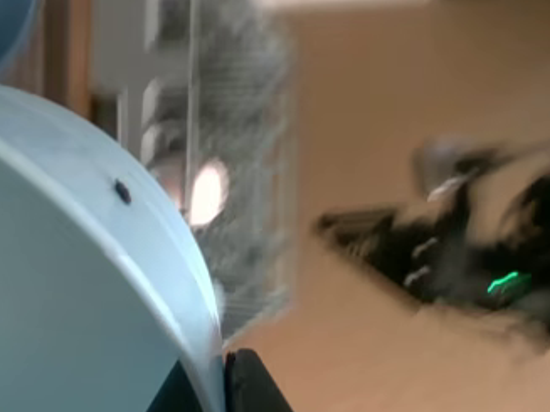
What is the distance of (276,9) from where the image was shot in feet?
3.48

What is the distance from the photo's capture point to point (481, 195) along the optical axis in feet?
1.40

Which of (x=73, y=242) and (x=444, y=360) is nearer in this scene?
(x=73, y=242)

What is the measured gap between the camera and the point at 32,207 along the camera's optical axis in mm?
123

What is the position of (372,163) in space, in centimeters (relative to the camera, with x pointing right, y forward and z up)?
(17.7, 104.0, 7.9)

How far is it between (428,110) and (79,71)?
709mm

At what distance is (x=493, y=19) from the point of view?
97.7cm

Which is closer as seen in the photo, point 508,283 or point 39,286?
point 39,286

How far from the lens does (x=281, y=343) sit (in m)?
1.10

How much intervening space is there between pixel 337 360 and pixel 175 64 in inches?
30.26

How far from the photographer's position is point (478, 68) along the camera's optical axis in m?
0.99

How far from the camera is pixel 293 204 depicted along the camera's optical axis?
42.36 inches

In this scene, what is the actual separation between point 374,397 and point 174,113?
0.79 meters

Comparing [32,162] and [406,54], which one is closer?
[32,162]

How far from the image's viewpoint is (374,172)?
3.412ft

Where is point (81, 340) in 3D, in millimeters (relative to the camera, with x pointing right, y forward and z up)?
(-49, 134, -34)

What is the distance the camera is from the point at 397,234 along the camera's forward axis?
397 mm

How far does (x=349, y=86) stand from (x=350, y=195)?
205 mm

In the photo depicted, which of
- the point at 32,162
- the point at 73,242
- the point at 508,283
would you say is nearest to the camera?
the point at 32,162

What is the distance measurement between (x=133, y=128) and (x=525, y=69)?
2.495 feet

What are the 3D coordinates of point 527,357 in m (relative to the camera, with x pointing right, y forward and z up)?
(0.432, 1.008, -0.261)

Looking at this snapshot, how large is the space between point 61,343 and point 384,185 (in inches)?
37.02

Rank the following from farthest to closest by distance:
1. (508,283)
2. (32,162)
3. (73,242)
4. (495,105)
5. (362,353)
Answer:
1. (362,353)
2. (495,105)
3. (508,283)
4. (73,242)
5. (32,162)
